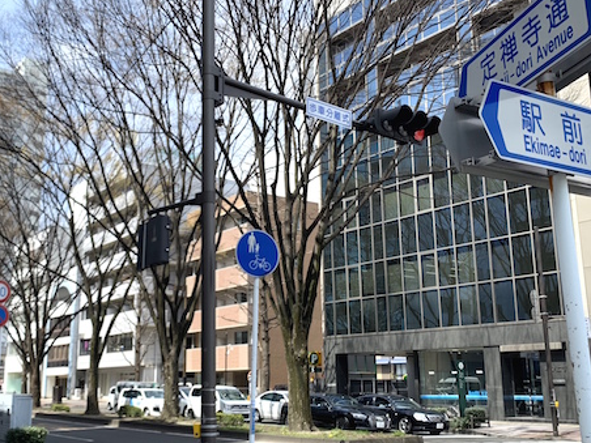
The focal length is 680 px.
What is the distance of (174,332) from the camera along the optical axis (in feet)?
92.1

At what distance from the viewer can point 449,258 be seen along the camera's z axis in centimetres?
3670

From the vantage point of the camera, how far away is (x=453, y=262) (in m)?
36.4

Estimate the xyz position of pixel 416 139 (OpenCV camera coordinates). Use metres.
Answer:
(1.54, -1.06, 8.83)

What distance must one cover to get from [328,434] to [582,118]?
17.3 meters

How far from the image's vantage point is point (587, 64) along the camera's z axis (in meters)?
3.56

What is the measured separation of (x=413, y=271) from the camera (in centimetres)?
3890

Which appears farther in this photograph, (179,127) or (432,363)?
(432,363)

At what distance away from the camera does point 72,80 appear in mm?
20543

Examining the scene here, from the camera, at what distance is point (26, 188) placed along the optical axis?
31.3 meters

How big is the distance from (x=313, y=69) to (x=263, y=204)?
4.16 m

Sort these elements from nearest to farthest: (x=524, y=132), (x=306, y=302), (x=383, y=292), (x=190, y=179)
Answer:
(x=524, y=132) → (x=306, y=302) → (x=190, y=179) → (x=383, y=292)

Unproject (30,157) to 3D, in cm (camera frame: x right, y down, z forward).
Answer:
(-984, -238, 2468)

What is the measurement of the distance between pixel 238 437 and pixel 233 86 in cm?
1564

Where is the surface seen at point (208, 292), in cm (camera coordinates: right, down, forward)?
(-112, 90, 867)

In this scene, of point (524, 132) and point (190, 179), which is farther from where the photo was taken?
point (190, 179)

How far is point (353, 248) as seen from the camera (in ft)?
141

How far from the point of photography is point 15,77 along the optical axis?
69.6ft

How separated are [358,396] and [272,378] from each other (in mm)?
22264

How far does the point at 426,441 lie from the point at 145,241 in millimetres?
16327

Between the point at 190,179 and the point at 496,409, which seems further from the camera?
the point at 496,409

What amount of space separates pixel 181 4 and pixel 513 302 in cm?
2298

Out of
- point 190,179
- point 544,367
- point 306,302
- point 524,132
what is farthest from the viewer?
point 544,367
